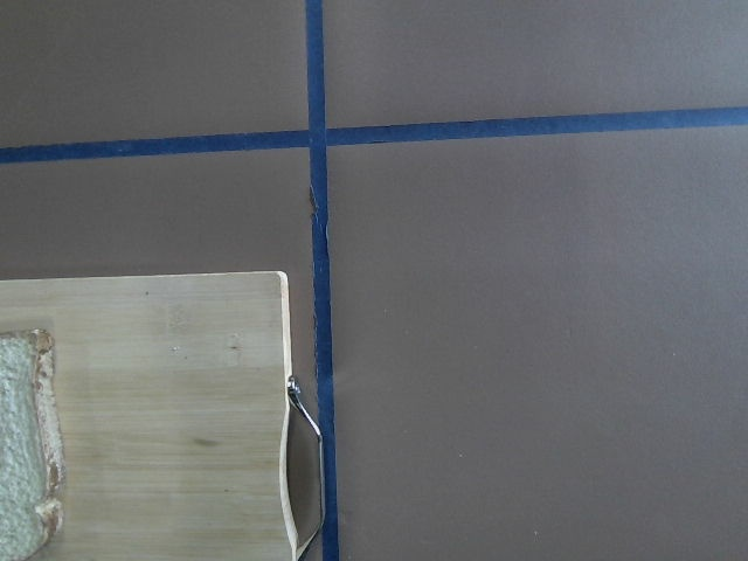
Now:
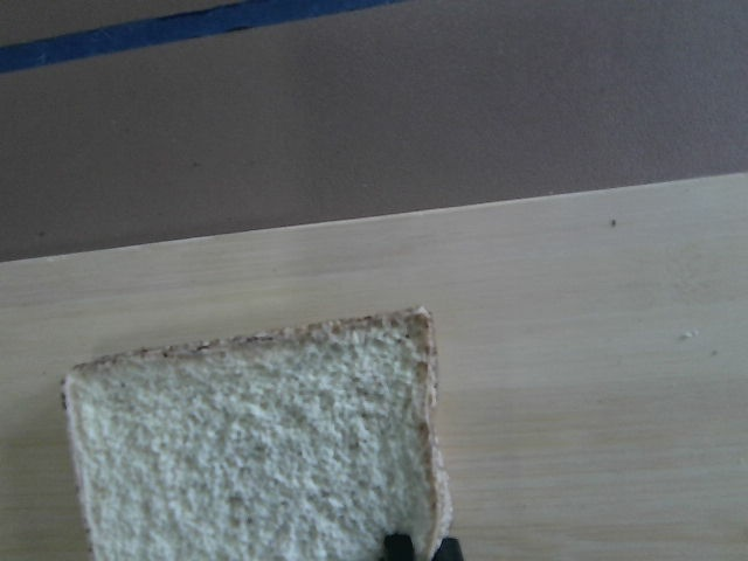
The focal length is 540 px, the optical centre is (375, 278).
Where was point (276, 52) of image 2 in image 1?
out of view
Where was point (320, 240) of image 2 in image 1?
[10, 289]
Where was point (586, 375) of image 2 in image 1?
[129, 365]
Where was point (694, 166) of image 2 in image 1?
[203, 263]
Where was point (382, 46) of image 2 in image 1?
[58, 183]
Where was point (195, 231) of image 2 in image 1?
out of view
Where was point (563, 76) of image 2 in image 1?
[146, 210]
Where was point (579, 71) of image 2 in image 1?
[154, 209]
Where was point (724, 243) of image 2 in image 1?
[194, 306]
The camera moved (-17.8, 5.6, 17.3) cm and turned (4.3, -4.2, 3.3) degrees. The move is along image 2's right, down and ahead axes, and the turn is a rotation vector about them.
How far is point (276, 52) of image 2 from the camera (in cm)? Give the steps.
In image 1: out of view, so can't triangulate
Depth by eye: about 18.8 cm
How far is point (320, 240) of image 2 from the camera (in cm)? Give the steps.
In image 1: (10, 289)
Lens distortion: small
Corrected for the turn = (10, 289) rotated by (-4.3, 4.2, -3.3) degrees = (66, 347)
Disparity in x = 66 - 320 = -254 px
Pixels from centre = 66 - 375 = -309 px
Depth = (focal length * move right - pixels from centre * move ahead) / disparity = (540 * (-17.8) - (-309) * 17.3) / (-254) = (-9612 - (-5345.7)) / (-254) = -4266.3 / (-254) = 16.8 cm
